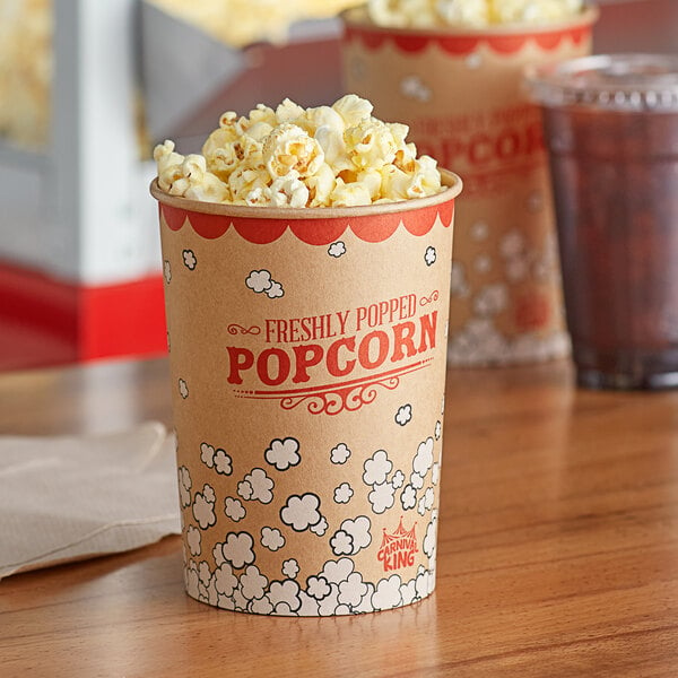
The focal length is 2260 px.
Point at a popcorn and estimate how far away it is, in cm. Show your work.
Location: (301, 159)
Opposite edges: (156, 162), (429, 157)
Size in pixels = √((429 - 156)² + (162 - 157)²) = 273 px
Real size ≈ 10.3 cm
Depth = focal length · real size / size in pixels = 2260 · 10.3 / 273 = 85.3 cm
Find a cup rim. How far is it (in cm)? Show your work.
Location: (311, 211)
Opposite edges: (157, 200), (460, 191)
Size in pixels = √((460 - 157)² + (200 - 191)²) = 303 px
Real size ≈ 11.1 cm
Depth = focal length · real size / size in pixels = 2260 · 11.1 / 303 = 82.8 cm
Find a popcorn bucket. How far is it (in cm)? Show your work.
Location: (307, 400)
Opposite edges: (307, 210), (311, 614)
Size in pixels = √((311 - 307)² + (614 - 210)²) = 404 px
Real size ≈ 15.3 cm
Depth = focal length · real size / size in pixels = 2260 · 15.3 / 404 = 85.6 cm
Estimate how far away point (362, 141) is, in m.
0.844
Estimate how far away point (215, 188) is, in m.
0.849
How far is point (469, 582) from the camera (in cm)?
91.6
